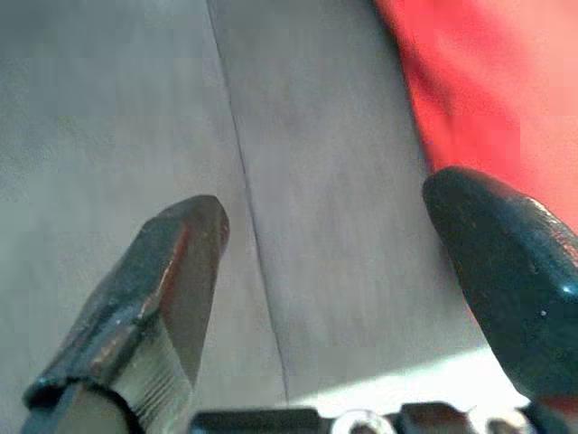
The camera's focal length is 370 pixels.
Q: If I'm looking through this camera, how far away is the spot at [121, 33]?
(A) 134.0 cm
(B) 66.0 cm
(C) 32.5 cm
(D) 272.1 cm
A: C
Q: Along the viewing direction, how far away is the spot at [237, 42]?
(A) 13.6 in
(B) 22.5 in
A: A
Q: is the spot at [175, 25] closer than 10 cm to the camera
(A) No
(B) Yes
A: A
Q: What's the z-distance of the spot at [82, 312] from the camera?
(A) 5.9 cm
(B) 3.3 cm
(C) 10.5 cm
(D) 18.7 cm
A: A
